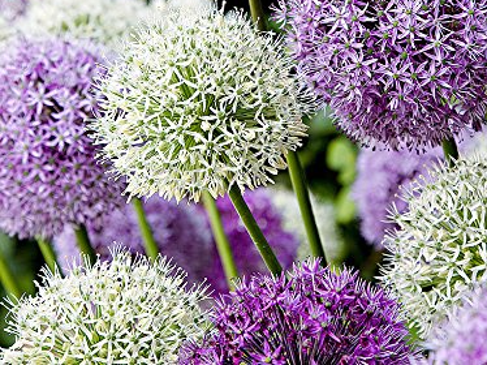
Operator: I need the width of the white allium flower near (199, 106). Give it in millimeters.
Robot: ~97 mm
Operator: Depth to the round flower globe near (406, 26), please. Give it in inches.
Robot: ~28 in
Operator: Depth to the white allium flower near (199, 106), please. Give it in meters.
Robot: ~0.73 m
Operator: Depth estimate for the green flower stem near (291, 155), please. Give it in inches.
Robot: ~31 in
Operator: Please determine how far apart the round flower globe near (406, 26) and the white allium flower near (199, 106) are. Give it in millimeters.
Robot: ~103 mm
